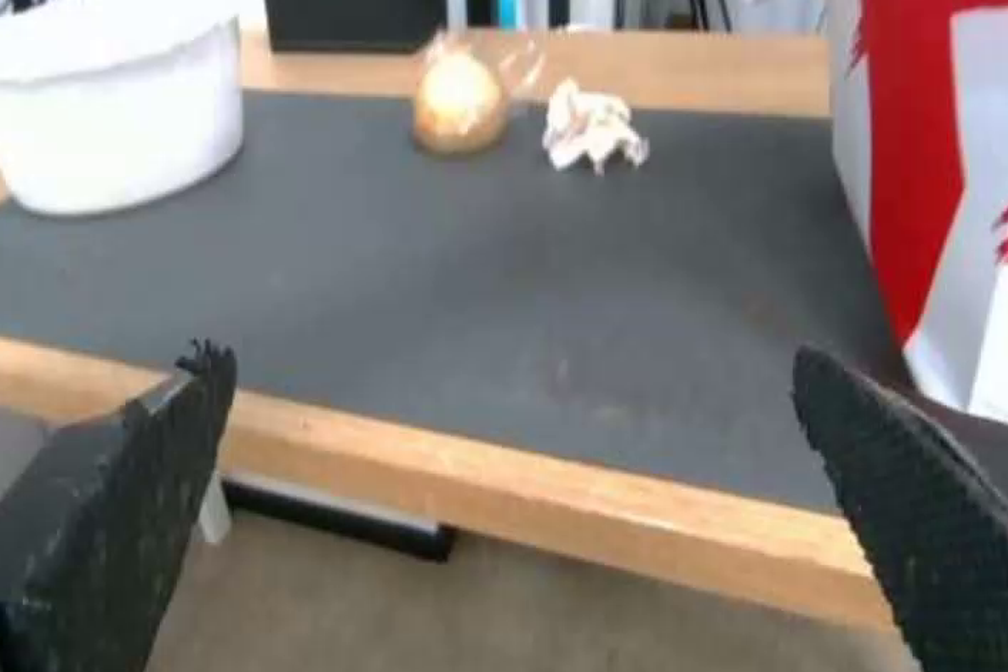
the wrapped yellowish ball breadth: 7.5 centimetres
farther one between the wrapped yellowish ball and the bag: the wrapped yellowish ball
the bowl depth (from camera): 48.7 centimetres
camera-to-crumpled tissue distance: 52.5 centimetres
